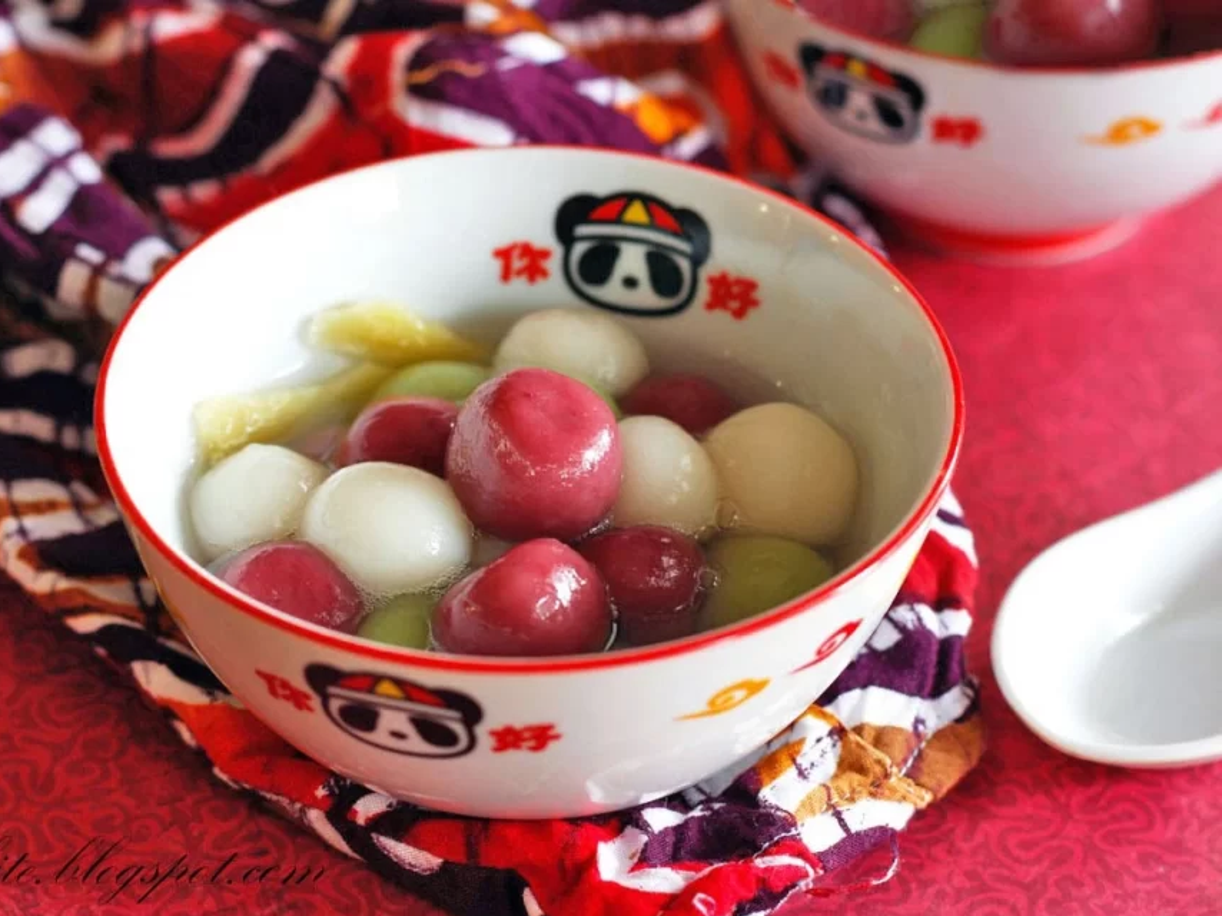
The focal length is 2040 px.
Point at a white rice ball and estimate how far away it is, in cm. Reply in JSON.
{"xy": [389, 528], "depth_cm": 26.1}
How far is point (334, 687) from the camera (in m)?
0.231
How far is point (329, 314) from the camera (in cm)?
29.9
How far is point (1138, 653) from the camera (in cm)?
28.6
